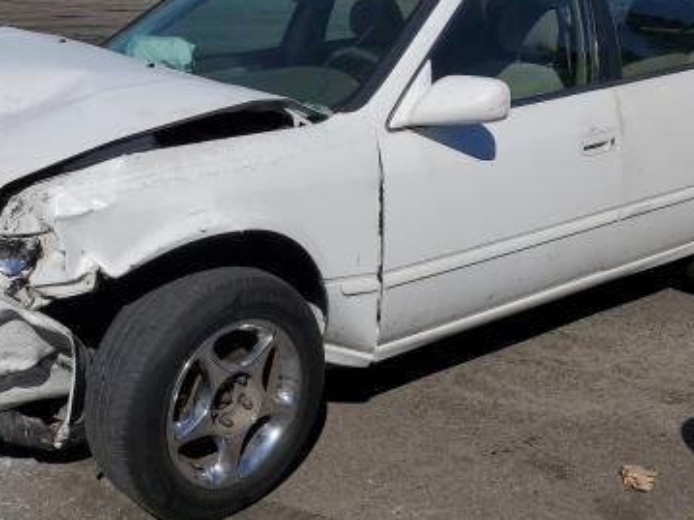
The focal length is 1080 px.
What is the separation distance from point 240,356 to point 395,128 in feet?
2.76

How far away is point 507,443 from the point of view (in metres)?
3.71

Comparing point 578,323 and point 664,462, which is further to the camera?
point 578,323

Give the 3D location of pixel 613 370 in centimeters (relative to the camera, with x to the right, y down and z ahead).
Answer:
(104, 43, 434)

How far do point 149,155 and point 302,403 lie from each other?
910mm

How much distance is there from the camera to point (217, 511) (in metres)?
3.09

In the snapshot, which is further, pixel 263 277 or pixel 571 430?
pixel 571 430

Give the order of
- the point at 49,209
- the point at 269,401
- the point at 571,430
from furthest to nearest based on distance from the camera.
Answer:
1. the point at 571,430
2. the point at 269,401
3. the point at 49,209

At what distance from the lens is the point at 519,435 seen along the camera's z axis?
376 cm

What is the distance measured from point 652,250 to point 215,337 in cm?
220

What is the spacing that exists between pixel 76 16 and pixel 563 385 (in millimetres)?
22743

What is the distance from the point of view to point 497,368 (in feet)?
14.1

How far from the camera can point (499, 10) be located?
3809 millimetres

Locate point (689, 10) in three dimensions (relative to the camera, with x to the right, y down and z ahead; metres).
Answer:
(1.41, -1.04, 4.59)

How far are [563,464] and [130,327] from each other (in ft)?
5.16

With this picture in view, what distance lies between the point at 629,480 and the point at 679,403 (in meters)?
0.69

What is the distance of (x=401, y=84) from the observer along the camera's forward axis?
3366mm

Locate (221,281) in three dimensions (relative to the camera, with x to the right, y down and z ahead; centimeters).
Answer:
(-34, 6, 290)

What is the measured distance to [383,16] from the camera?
12.1 feet

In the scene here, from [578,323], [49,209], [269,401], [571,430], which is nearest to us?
[49,209]

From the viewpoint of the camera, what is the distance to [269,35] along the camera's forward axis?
409 centimetres

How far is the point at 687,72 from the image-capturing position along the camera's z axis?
14.4 feet
